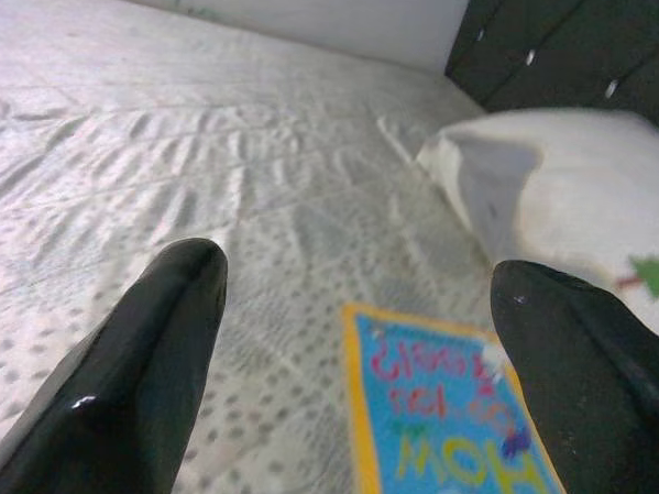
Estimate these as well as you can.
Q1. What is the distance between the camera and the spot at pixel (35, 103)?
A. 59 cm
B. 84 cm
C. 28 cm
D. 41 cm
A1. A

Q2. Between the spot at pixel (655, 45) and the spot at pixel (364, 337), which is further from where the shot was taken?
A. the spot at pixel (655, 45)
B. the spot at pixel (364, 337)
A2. A

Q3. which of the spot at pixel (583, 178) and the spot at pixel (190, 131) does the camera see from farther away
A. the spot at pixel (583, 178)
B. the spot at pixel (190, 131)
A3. B

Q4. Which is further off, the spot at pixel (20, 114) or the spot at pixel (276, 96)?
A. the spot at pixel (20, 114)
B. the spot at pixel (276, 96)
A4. B

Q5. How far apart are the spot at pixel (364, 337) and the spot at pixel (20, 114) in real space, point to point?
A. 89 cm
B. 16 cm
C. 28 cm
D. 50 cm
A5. D

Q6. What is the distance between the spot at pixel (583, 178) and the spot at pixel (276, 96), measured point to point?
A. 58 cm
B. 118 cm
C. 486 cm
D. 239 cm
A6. A

